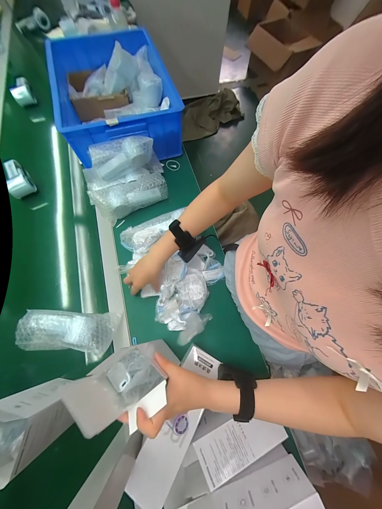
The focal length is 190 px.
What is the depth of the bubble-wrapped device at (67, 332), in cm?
42.7
